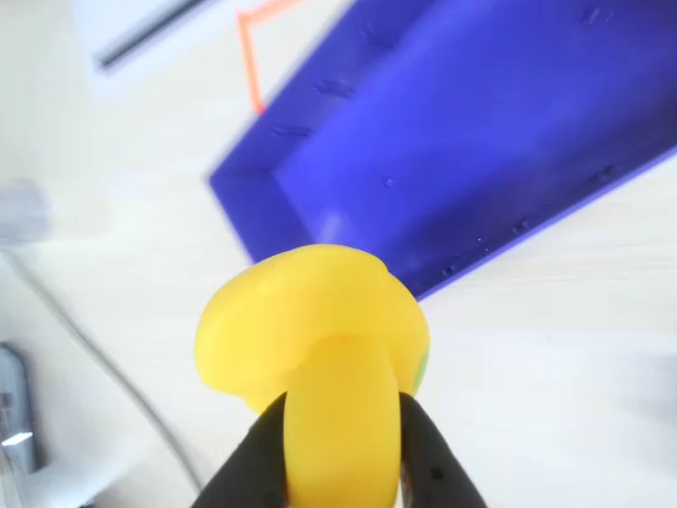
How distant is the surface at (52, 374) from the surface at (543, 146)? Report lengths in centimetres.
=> 48.6 centimetres
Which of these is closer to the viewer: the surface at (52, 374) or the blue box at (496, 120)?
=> the blue box at (496, 120)
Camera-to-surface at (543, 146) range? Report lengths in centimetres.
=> 18.4 centimetres
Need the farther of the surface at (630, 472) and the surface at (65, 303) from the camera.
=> the surface at (65, 303)
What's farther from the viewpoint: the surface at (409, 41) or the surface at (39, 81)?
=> the surface at (39, 81)
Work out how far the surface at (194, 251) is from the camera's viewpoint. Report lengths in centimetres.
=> 29.8 centimetres
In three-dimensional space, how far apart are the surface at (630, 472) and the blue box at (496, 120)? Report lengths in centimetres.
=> 15.7 centimetres
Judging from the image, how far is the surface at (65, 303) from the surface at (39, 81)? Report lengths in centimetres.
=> 21.7 centimetres
